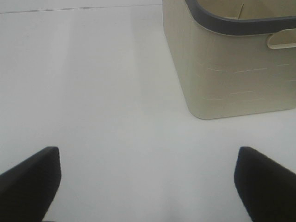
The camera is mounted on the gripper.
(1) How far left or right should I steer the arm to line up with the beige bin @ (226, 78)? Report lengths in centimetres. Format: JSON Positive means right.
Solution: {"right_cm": 11.6}
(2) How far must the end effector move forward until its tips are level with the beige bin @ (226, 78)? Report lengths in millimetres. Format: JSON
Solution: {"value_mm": 215}
